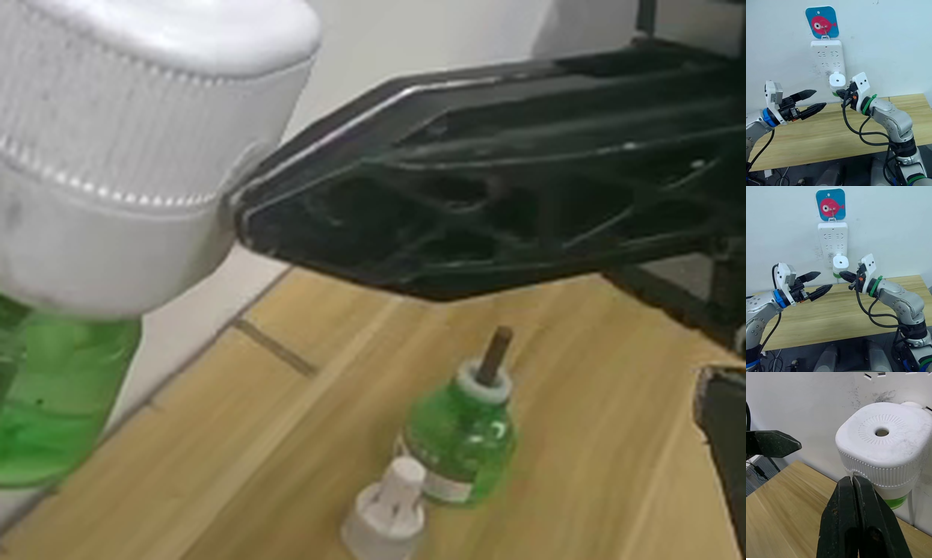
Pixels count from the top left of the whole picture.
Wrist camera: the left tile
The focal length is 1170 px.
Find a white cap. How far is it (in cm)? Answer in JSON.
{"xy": [386, 513], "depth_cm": 42.3}
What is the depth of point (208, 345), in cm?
50.7
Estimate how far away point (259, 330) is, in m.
0.52
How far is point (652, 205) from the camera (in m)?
0.15
